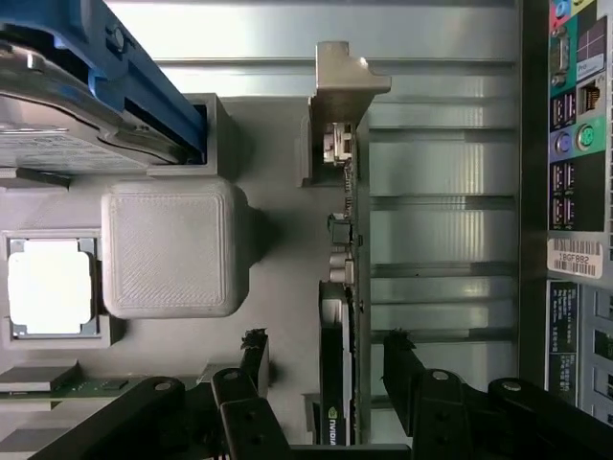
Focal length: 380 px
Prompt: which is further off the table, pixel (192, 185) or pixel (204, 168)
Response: pixel (192, 185)

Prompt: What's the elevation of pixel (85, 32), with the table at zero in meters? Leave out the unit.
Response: 0.140

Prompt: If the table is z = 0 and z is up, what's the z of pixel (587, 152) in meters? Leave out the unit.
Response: 0.043

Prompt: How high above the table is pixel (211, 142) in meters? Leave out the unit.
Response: 0.040

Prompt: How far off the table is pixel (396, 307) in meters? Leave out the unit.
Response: 0.000

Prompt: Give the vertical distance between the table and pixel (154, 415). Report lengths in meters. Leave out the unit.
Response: 0.126

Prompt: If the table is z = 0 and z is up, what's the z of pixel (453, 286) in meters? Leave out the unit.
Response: 0.000

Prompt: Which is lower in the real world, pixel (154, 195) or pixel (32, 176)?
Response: pixel (32, 176)

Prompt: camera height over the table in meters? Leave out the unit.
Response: 0.217

